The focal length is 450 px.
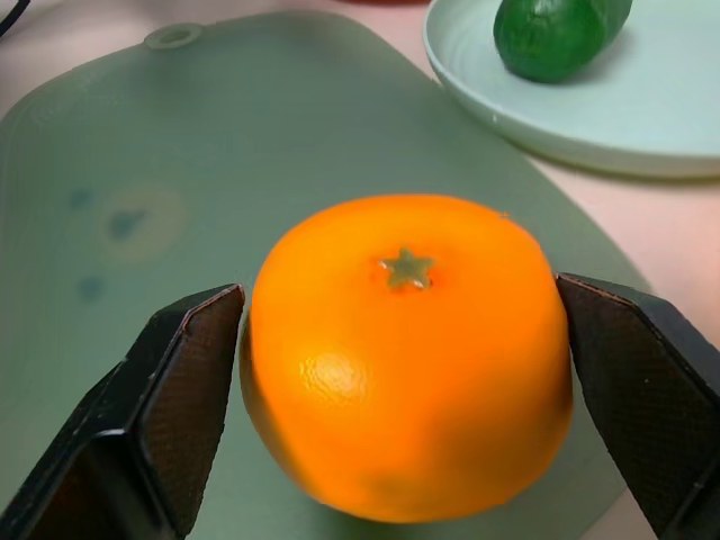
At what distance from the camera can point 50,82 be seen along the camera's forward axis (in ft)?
0.881

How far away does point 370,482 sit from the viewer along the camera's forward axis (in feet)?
0.233

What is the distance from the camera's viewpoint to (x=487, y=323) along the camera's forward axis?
7.5 cm

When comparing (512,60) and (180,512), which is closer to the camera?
(180,512)

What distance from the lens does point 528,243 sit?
9.3 centimetres

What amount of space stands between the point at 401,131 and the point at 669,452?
0.568 feet

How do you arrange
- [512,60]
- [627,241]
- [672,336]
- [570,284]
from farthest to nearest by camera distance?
[512,60]
[627,241]
[570,284]
[672,336]

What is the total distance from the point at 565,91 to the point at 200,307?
20.3 centimetres

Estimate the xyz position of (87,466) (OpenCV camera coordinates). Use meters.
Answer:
(-0.034, 0.025, 0.055)

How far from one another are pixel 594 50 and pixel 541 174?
0.221ft

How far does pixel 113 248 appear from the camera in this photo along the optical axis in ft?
0.608

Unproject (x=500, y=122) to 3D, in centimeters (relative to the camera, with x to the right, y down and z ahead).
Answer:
(6.1, -6.2, 18.4)

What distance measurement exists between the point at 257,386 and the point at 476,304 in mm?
43

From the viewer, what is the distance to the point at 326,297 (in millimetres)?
81

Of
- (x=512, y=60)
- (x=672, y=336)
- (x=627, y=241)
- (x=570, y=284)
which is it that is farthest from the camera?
(x=512, y=60)

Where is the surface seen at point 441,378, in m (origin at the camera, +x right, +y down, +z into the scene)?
(0.014, 0.017, 0.070)

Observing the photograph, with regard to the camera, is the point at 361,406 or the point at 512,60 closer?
the point at 361,406

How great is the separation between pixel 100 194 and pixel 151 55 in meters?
0.124

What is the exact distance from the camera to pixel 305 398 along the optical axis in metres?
0.074

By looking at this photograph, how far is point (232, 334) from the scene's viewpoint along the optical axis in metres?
0.090

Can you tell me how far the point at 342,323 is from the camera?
0.077 meters
